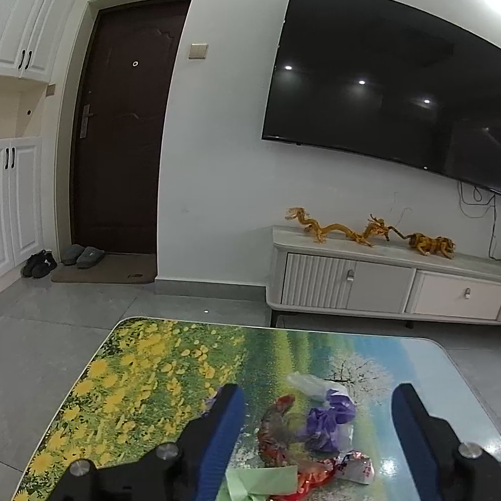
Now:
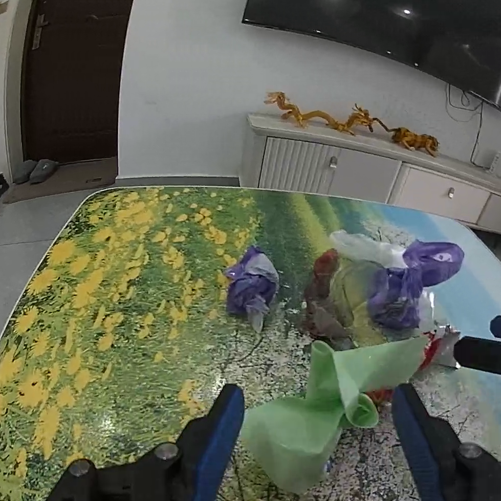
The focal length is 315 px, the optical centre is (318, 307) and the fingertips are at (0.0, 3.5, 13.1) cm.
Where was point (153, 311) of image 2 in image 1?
[155, 424]
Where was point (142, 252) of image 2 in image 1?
[153, 379]
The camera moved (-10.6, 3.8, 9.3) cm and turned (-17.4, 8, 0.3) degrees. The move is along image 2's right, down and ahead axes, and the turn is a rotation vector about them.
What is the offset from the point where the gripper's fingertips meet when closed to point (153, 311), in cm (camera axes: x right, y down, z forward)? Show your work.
In image 1: (155, 424)
Lens distortion: too large to triangulate
Depth by eye ≈ 21.1 cm
Right of the camera ≈ -12.2 cm
Down from the camera ≈ 0.3 cm
From the fingertips = (right, down, depth) - fingertips = (-12.2, 0.3, 21.1) - (0.0, 3.5, 13.1) = (-12.2, -3.2, 8.0) cm
Is that point where the fingertips would close? no
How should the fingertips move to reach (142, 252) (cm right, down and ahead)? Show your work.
In image 1: (153, 379)
Lens distortion: too large to triangulate
Depth by eye ≈ 25.8 cm
Right of the camera ≈ -16.5 cm
Down from the camera ≈ -5.2 cm
From the fingertips = (right, down, depth) - fingertips = (-16.5, -5.2, 25.8) - (0.0, 3.5, 13.1) = (-16.5, -8.7, 12.7) cm
Is that point where the fingertips would close? no
